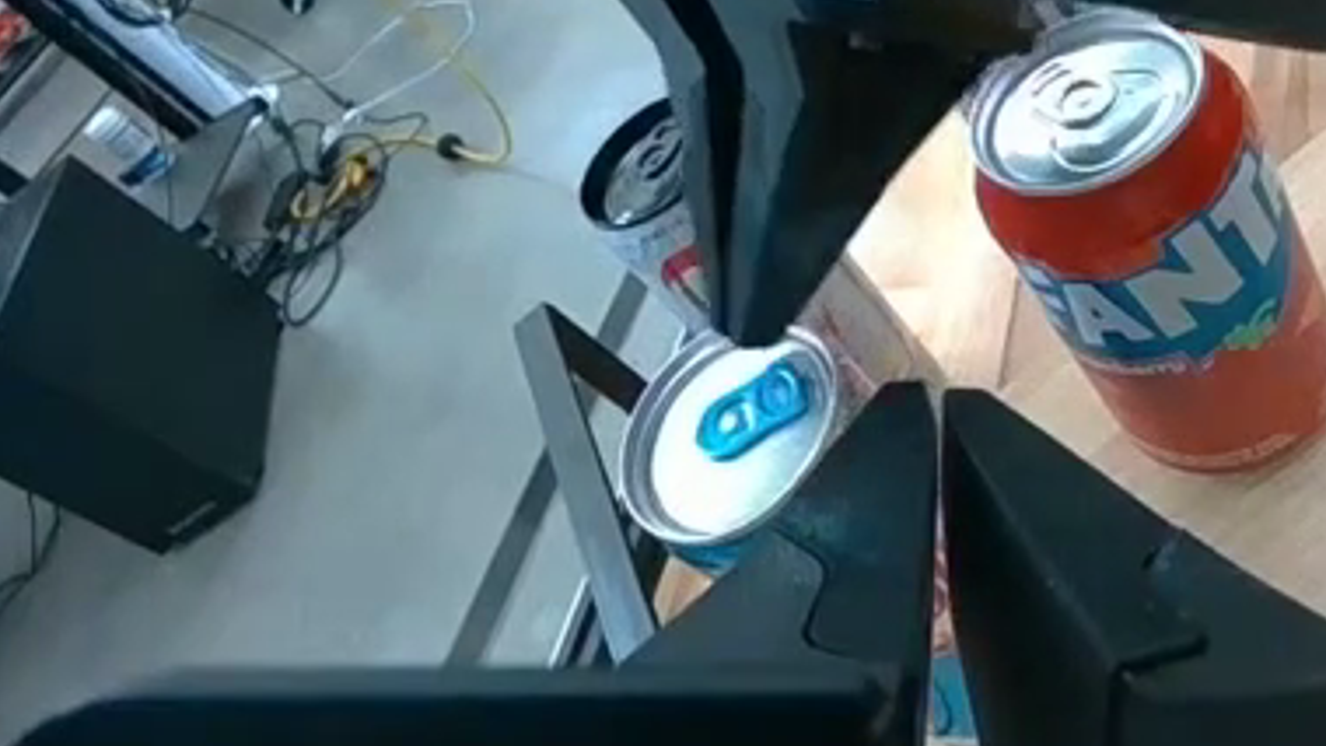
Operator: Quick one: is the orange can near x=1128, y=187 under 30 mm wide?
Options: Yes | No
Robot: No
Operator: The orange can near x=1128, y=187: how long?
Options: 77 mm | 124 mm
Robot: 124 mm
